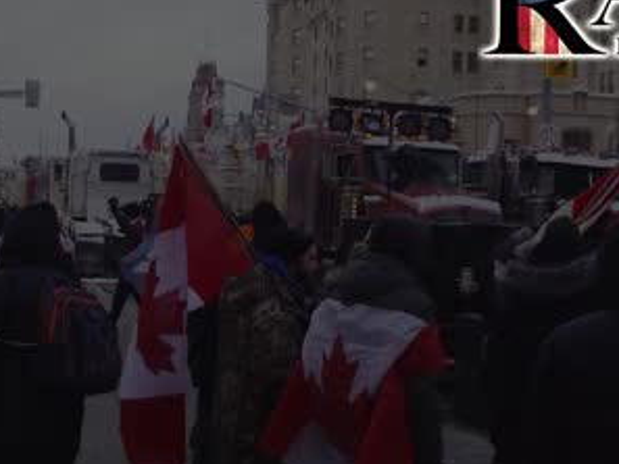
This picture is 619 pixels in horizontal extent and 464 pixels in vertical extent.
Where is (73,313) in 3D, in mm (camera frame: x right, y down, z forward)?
(-1081, 373, 5981)

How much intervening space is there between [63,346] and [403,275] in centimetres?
158

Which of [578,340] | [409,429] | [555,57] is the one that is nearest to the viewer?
[578,340]

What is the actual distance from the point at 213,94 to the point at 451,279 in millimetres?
26401

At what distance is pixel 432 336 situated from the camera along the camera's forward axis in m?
5.40

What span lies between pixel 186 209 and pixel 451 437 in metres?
6.09

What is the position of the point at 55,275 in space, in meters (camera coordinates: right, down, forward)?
(-1.19, 0.20, 6.08)

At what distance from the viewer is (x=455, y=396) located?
12.9 meters

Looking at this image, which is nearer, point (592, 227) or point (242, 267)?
point (242, 267)

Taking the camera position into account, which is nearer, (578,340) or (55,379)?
(578,340)

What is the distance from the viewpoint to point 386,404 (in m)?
5.26

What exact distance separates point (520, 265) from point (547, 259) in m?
0.18

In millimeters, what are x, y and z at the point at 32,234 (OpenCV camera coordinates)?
(-1298, 8, 6103)

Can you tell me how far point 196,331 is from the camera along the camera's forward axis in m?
8.16

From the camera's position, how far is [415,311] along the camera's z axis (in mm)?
5486

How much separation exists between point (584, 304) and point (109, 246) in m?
25.1

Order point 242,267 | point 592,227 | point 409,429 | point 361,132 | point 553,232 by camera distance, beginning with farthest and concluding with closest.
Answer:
1. point 361,132
2. point 592,227
3. point 553,232
4. point 242,267
5. point 409,429

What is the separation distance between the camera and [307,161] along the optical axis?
2180 cm

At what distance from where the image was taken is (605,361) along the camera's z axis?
4.24 meters

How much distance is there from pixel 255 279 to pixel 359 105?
14.9 metres

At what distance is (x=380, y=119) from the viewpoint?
826 inches

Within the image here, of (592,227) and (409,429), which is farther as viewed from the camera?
(592,227)

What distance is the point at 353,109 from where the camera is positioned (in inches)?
811
